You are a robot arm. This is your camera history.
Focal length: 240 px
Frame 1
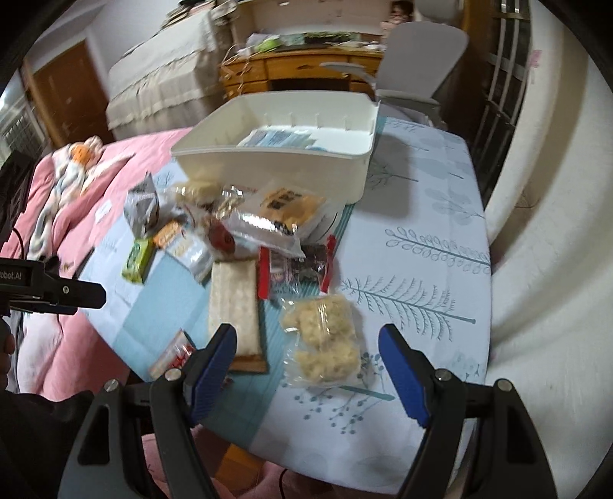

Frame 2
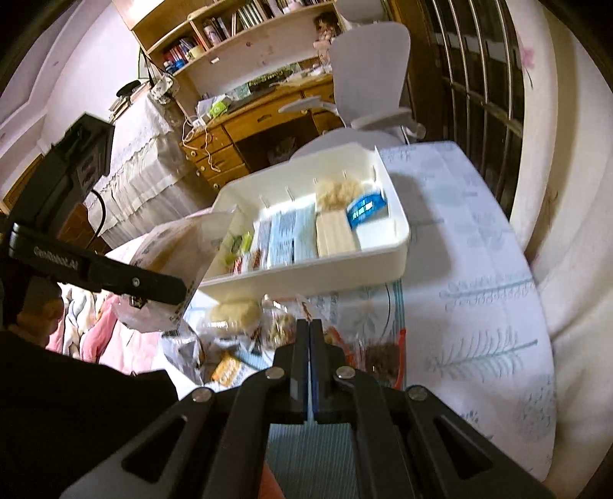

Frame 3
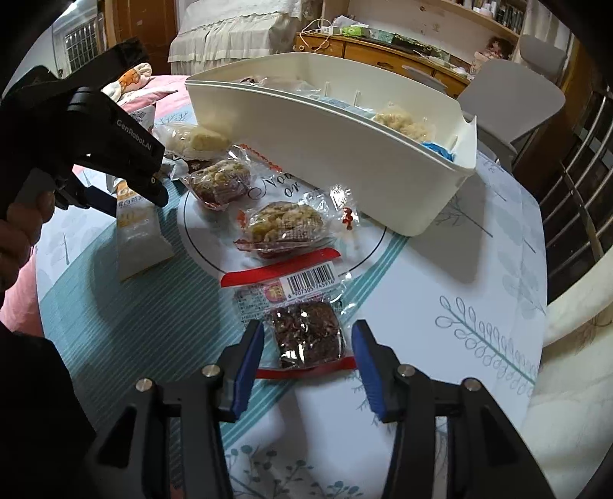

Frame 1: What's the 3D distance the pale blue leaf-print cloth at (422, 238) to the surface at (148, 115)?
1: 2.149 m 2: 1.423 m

1

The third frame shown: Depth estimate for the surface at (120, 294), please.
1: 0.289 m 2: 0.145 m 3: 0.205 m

2

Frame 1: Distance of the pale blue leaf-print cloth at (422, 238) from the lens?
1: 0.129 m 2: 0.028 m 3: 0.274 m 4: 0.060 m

3

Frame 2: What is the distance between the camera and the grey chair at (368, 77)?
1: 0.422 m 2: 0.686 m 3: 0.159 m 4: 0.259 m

2

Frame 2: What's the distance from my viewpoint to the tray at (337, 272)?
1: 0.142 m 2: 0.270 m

2

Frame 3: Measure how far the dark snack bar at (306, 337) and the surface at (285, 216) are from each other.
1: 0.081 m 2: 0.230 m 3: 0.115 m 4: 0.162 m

1

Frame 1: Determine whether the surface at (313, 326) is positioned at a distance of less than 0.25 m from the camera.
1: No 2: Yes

2

